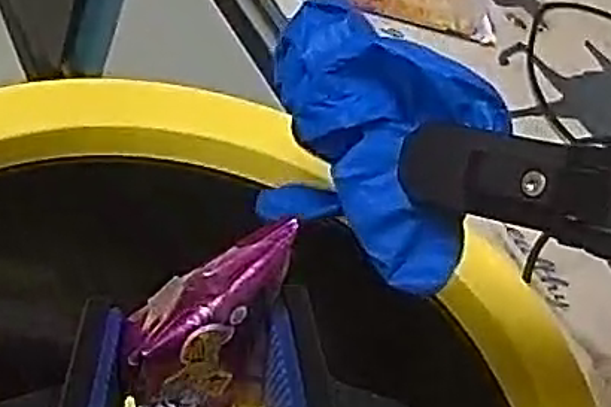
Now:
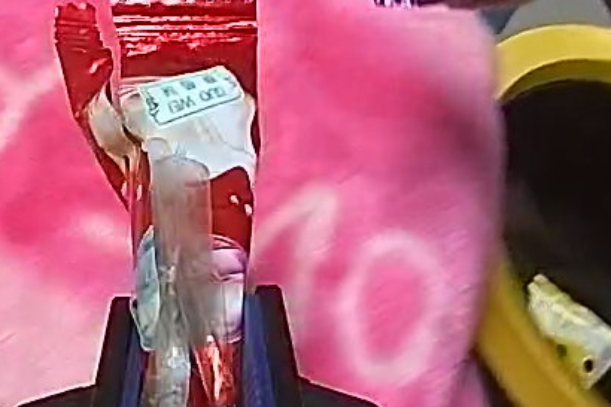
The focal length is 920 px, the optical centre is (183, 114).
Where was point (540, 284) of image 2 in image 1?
hidden
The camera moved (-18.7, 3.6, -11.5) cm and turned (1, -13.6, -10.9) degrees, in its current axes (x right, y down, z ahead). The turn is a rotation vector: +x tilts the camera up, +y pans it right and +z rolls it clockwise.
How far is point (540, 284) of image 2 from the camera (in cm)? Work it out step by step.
Same point in image 1: hidden, so can't triangulate
Depth ≈ 53.0 cm
